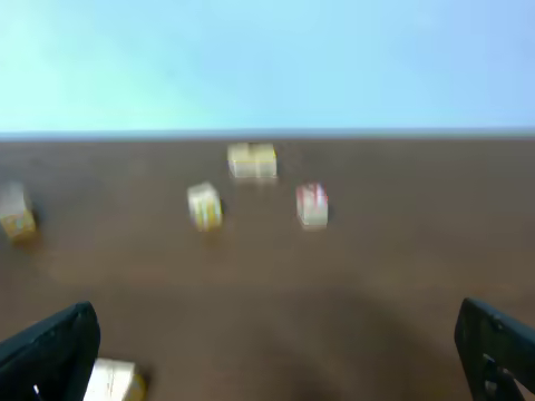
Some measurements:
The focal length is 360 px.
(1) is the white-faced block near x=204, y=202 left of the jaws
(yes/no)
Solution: Yes
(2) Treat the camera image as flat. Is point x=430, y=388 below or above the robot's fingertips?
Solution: Below
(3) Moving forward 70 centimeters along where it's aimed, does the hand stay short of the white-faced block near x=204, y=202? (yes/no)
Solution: No
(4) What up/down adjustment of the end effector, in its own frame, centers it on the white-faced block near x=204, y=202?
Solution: Down by 10.5 centimeters
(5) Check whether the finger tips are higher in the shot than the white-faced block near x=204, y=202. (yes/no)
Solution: No
